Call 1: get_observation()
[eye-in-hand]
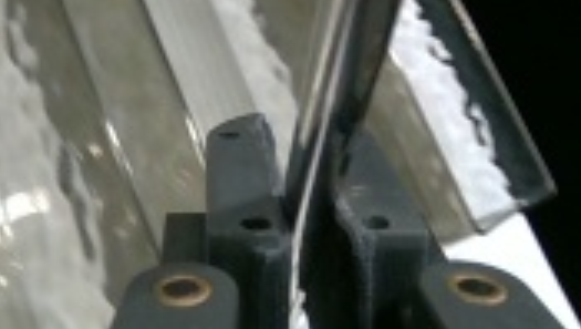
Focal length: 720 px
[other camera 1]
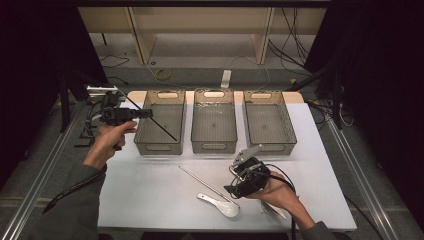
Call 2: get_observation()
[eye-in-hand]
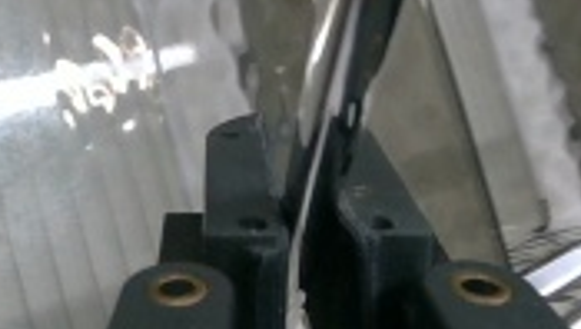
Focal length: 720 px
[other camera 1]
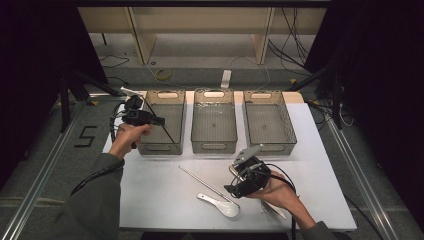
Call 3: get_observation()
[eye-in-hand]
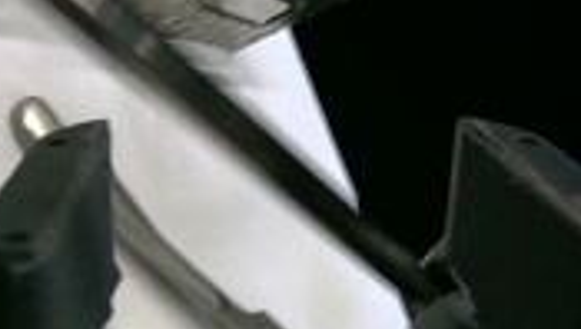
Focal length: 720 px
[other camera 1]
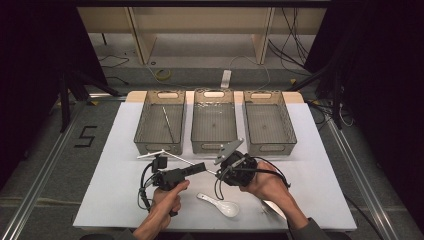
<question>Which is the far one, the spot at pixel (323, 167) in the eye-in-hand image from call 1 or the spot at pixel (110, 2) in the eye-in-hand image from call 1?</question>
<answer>the spot at pixel (110, 2) in the eye-in-hand image from call 1</answer>
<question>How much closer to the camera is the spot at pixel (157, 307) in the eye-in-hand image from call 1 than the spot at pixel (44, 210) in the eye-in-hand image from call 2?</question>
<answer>120 millimeters</answer>
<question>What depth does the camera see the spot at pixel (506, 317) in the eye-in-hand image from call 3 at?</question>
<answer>approximately 96 millimeters</answer>
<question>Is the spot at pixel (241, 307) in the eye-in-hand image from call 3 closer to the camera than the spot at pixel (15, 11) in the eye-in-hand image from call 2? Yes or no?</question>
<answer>no</answer>
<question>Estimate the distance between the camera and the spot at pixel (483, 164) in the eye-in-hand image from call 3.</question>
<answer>approximately 99 millimeters</answer>
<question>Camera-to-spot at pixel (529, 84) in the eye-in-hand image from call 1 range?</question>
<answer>approximately 1241 millimeters</answer>
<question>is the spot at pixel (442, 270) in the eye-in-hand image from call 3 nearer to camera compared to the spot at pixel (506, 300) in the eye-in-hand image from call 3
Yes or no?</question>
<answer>no</answer>
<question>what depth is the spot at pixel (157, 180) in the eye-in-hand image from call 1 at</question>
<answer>approximately 275 millimeters</answer>
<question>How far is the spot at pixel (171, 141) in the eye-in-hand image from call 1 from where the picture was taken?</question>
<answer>approximately 269 millimeters</answer>
